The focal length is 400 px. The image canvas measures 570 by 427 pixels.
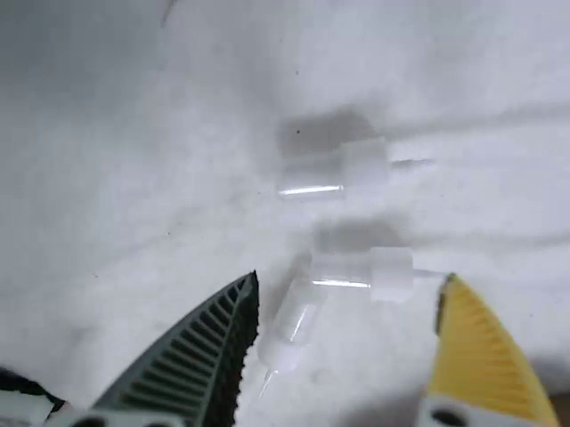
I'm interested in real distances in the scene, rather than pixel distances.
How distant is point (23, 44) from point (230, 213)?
0.10 m

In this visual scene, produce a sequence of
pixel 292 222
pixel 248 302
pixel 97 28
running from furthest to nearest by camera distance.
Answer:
pixel 292 222 → pixel 97 28 → pixel 248 302

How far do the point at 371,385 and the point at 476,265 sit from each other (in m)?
0.09

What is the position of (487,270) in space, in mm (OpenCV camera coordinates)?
(91, 25, 182)

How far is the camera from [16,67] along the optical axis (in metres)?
0.15

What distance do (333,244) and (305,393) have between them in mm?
101

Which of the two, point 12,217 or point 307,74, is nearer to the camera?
point 307,74

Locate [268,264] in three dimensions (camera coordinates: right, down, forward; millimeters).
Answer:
(-8, 23, 185)

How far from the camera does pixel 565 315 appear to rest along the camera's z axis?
0.632 feet

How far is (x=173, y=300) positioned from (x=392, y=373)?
0.399ft

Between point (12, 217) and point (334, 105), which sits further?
point (12, 217)

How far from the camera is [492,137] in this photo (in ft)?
0.50

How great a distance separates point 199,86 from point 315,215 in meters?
0.07

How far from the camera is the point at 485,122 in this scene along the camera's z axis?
15.0 centimetres

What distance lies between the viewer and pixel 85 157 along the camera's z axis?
162 millimetres

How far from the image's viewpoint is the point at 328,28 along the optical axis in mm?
136

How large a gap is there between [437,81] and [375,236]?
67 millimetres

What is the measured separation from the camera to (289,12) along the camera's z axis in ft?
0.44

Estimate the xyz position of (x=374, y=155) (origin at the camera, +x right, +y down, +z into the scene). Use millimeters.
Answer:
(31, -21, 141)

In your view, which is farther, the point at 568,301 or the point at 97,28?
the point at 568,301

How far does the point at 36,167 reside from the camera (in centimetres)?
16.6

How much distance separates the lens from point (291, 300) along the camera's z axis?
19.5 cm

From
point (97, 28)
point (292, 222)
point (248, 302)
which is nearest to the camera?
point (248, 302)
